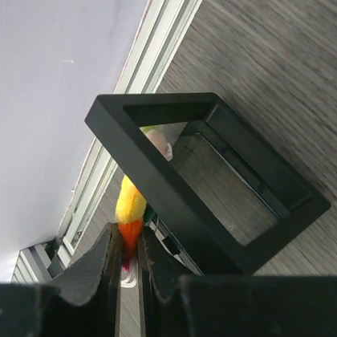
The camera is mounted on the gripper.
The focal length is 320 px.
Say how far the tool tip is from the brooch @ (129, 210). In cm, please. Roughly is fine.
Estimated at 3 cm.
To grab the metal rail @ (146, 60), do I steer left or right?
For the metal rail @ (146, 60), it's right.
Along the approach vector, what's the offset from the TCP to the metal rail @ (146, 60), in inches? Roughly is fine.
Roughly 4 in.
